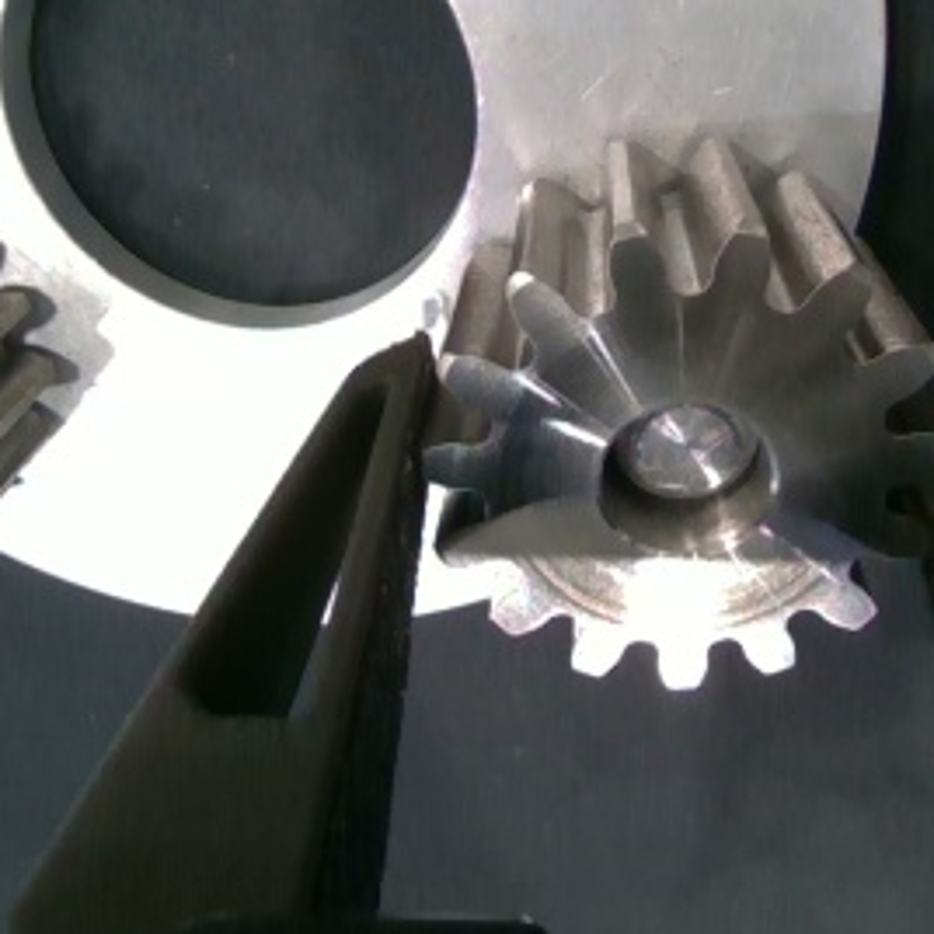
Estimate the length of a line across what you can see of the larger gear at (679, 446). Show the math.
Physical size ≈ 5.7 cm
Opposite edges: (596, 675), (777, 177)
Size in the image = √((777 − 596)² + (675 − 177)²) = 530 px
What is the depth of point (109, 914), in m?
0.064
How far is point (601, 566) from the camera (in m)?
0.109
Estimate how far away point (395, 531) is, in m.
0.095
